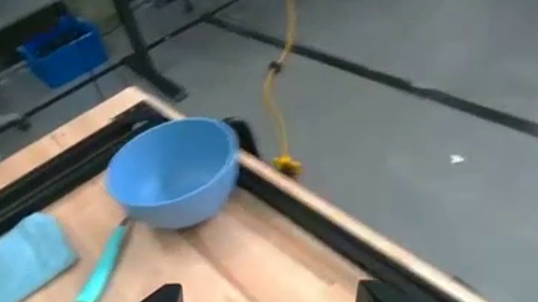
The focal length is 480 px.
Question: Which direction must the blue bowl located at (173,167) be moved, horizontally, to be centred in the photograph?
a. right
b. left
Answer: a

Question: With the gripper fingers opening to 8 cm, is the blue bowl located at (173,167) too wide to fit between them?
a. Yes
b. No
Answer: a

